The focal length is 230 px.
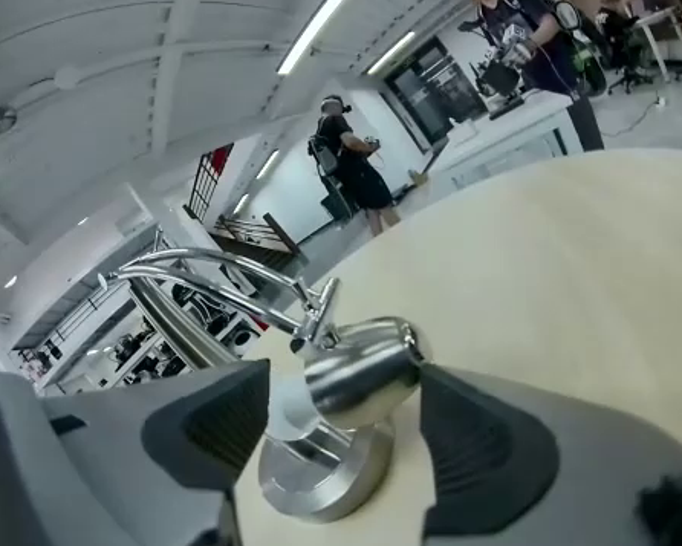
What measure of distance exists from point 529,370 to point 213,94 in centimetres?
363.7

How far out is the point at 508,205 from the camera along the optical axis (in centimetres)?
34.3

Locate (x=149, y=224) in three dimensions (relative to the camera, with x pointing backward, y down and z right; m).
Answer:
(-1.934, -0.460, -1.974)

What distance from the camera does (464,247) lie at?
0.352 meters

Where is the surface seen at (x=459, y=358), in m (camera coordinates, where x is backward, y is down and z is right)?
(-0.209, 0.087, 0.117)

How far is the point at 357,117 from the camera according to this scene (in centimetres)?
398.6

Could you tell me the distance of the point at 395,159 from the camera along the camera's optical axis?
13.822 ft

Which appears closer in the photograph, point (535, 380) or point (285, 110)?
point (535, 380)

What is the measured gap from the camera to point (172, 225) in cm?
229.0

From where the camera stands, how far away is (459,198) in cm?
52.1

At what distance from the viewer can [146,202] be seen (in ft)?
7.140

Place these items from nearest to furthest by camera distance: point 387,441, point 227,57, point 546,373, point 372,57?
point 546,373, point 387,441, point 227,57, point 372,57

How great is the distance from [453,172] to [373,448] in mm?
972

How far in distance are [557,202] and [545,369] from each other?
10.31 inches

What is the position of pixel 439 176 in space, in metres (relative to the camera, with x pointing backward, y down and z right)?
(-0.874, -0.403, 0.419)

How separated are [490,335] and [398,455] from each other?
0.458ft

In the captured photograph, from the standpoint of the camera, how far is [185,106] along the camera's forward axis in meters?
2.089

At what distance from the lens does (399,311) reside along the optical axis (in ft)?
1.118

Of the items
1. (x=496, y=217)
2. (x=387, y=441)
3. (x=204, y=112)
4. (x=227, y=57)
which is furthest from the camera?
(x=204, y=112)

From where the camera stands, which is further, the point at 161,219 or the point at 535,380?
the point at 161,219

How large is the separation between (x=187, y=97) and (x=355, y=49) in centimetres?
333.3

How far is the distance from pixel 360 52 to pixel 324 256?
4.234 m

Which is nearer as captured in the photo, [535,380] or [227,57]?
[535,380]
